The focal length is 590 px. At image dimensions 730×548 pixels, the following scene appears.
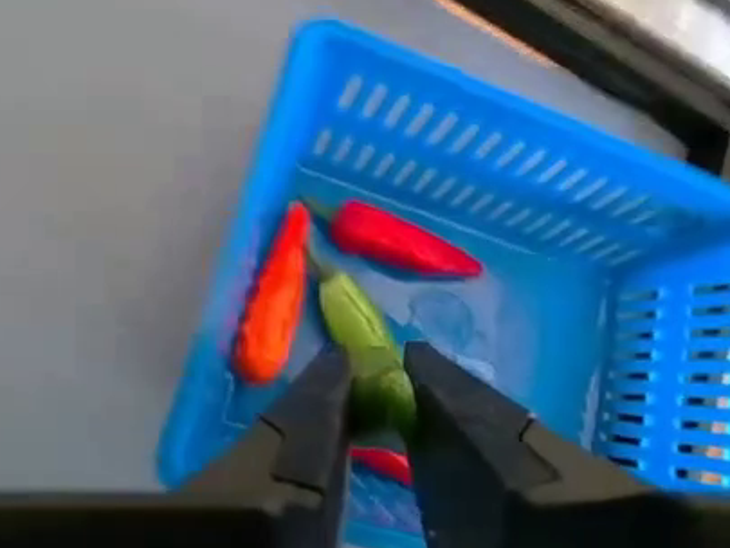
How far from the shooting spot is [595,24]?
23.5 centimetres

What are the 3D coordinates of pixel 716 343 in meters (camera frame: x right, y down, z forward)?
(0.105, 0.021, 0.183)

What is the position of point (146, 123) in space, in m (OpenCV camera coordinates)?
(-0.070, -0.048, 0.182)

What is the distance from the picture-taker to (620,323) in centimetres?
21.4

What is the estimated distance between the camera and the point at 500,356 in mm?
203

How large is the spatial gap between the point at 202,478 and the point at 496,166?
5.59 inches

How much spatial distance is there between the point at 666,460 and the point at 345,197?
0.416 feet

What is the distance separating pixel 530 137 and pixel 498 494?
0.402ft

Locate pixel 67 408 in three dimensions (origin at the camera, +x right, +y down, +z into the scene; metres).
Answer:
(-0.084, 0.038, 0.159)

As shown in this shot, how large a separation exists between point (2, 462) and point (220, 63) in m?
0.139

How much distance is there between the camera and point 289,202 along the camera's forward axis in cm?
18.5

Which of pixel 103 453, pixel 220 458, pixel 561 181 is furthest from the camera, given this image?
pixel 561 181

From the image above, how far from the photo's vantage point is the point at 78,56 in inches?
7.03

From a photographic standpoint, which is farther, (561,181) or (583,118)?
(583,118)

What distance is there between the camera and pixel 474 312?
0.668 ft

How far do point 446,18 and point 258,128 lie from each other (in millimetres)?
90

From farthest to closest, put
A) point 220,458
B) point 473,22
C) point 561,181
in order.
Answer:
point 473,22 → point 561,181 → point 220,458

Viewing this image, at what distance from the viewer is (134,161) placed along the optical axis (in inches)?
7.01

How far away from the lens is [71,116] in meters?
0.174

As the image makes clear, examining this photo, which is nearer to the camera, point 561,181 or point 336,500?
point 336,500

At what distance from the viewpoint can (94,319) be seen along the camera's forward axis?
165 millimetres

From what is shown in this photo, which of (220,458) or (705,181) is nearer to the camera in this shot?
(220,458)

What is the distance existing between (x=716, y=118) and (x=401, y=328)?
0.159m
